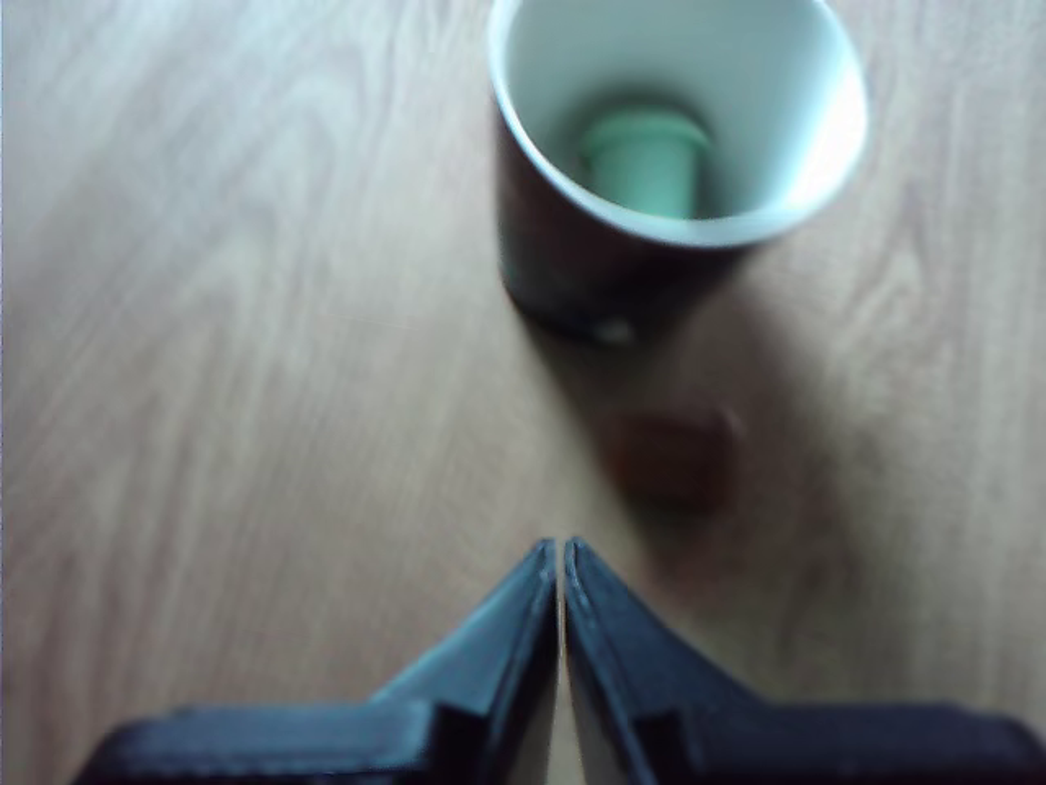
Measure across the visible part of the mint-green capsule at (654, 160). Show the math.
Physical span ≈ 3.4 cm
Opposite edges: (578, 144), (698, 170)
Apparent span = √((698 − 578)² + (170 − 144)²) = 123 px
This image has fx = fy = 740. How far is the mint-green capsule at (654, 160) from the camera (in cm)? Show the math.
Depth = focal length × physical span / apparent span = 740 × 3.4 / 123 = 20.5 cm
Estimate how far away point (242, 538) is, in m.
0.20
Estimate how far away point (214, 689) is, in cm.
18.4
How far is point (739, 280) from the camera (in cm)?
23.7
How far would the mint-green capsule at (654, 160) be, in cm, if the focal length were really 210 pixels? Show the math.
Depth = focal length × physical span / apparent span = 210 × 3.4 / 123 = 5.8 cm
